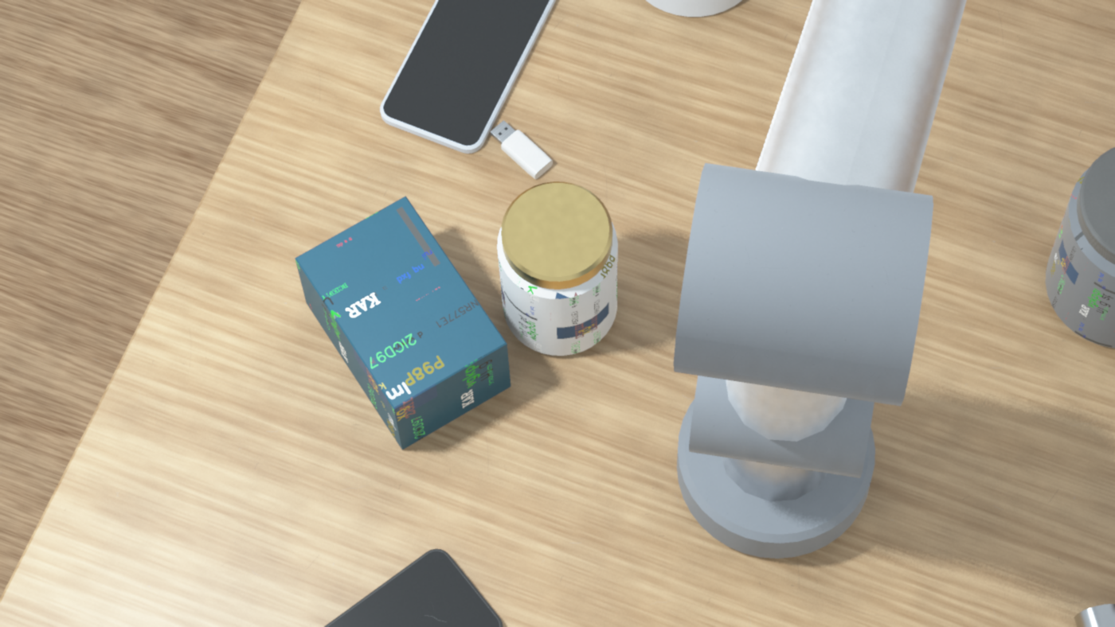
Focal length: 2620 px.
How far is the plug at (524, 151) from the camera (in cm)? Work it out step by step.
Actual span ~ 4.5 cm
Edges: (496, 126), (545, 171)
Apparent span = sqrt((545 - 496)**2 + (171 - 126)**2) = 67 px
Distance = focal length * actual span / apparent span = 2620 * 4.5 / 67 = 176.0 cm
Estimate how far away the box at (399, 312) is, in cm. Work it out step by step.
Actual span ~ 13.2 cm
Edges: (345, 230), (464, 412)
Apparent span = sqrt((464 - 345)**2 + (412 - 230)**2) = 217 px
Distance = focal length * actual span / apparent span = 2620 * 13.2 / 217 = 159.4 cm
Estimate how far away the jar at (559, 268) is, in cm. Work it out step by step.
Actual span ~ 6.9 cm
Edges: (499, 268), (616, 268)
Apparent span = 616 - 499 = 117 px
Distance = focal length * actual span / apparent span = 2620 * 6.9 / 117 = 154.5 cm
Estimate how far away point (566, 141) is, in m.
1.672
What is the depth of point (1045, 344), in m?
1.606
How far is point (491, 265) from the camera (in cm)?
163.6
